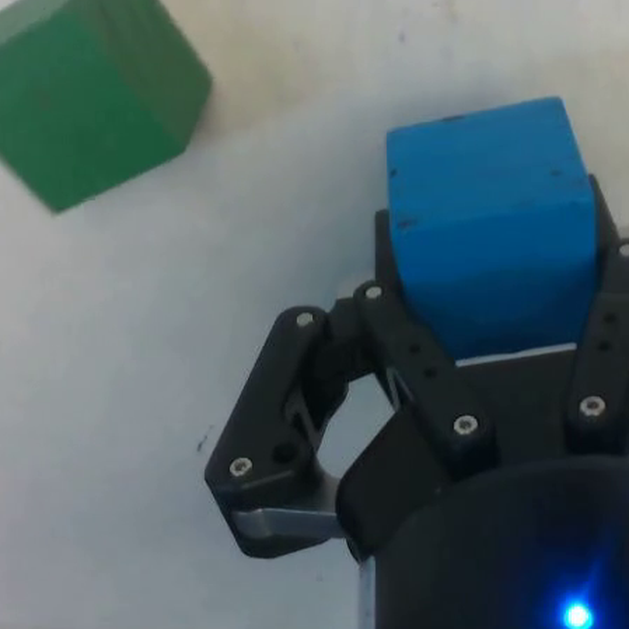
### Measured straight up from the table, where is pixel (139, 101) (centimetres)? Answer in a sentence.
It's 5.1 centimetres up.

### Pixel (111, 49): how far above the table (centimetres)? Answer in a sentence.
Its height is 4.8 centimetres.

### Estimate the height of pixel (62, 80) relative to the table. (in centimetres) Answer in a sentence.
Its height is 5.3 centimetres.

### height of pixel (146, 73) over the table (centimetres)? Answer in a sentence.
It's 4.0 centimetres up.

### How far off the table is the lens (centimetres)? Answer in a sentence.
The camera is at 26.5 centimetres.

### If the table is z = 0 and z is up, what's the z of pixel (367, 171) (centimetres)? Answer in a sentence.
Its height is 0.0 centimetres.

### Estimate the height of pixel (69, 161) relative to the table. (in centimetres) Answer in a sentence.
Its height is 5.2 centimetres.

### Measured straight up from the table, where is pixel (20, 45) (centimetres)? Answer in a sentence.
It's 5.4 centimetres up.

